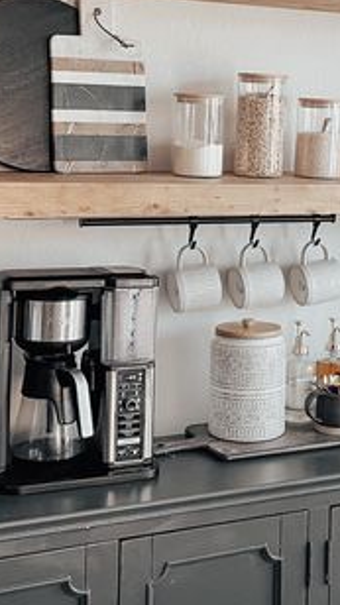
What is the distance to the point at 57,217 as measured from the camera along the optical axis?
1.84 m

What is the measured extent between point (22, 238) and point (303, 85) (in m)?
0.75

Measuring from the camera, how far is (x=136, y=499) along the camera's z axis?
6.12 feet

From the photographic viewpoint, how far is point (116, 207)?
1.89 m

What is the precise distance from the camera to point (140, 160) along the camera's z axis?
211 cm

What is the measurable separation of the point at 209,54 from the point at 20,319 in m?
0.75

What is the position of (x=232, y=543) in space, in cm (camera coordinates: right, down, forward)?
(12, 44, 193)

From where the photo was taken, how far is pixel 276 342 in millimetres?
2150

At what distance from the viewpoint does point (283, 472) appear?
2022 millimetres

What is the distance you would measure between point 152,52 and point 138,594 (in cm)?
108

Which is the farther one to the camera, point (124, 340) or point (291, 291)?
point (291, 291)

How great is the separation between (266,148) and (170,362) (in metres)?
0.52

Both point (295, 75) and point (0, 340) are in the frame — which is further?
point (295, 75)

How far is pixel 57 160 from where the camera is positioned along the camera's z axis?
204cm

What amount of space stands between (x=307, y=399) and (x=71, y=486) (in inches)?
24.2

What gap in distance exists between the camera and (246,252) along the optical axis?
7.59 ft

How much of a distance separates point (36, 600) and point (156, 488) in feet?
0.96

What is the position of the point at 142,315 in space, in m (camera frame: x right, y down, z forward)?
(-0.05, 0.02, 1.97)

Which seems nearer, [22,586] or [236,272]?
[22,586]

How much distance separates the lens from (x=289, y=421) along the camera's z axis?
7.50 feet

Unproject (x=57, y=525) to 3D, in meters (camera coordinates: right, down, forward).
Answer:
(-0.19, 0.37, 1.78)
